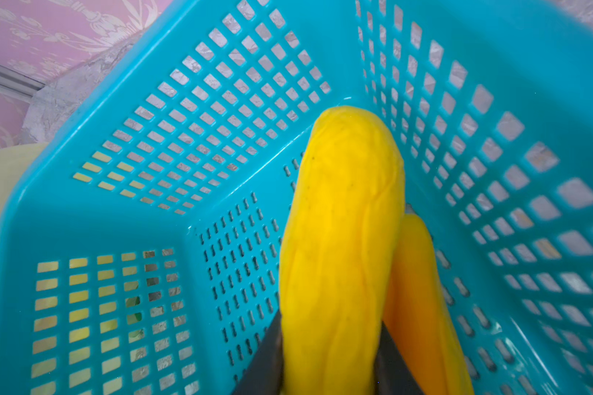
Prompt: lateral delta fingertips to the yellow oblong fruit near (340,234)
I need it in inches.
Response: Right 0.2 inches

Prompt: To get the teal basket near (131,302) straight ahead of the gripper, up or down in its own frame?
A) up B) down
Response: B

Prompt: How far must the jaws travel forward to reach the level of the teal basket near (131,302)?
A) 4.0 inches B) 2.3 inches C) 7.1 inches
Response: B

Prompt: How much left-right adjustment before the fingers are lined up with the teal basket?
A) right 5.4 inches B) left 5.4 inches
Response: B

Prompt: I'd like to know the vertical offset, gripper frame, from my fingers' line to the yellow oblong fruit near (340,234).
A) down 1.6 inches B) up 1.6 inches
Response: B

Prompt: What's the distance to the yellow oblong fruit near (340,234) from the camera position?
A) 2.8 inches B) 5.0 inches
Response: A

